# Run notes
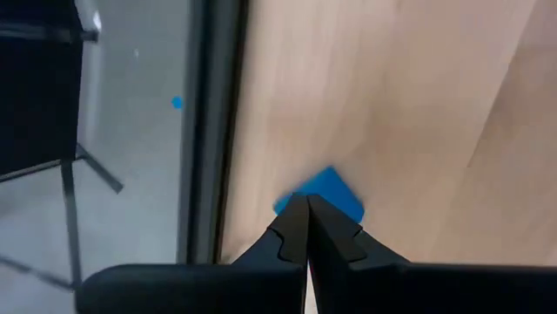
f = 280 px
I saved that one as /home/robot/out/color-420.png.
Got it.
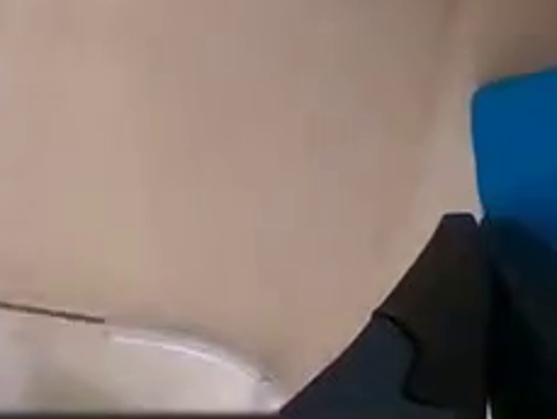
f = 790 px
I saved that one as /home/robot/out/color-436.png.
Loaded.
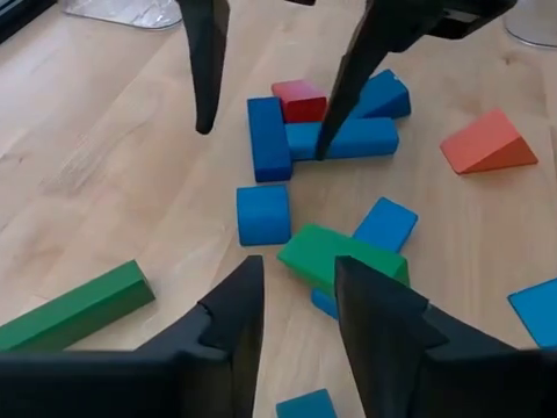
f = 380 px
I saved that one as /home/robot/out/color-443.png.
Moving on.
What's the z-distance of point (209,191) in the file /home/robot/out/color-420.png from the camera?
Judging by eye, point (209,191) in the file /home/robot/out/color-420.png is 14.6 cm from the camera.
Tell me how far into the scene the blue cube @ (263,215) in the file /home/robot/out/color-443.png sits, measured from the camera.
In camera coordinates, the blue cube @ (263,215) in the file /home/robot/out/color-443.png has a depth of 21.7 cm.
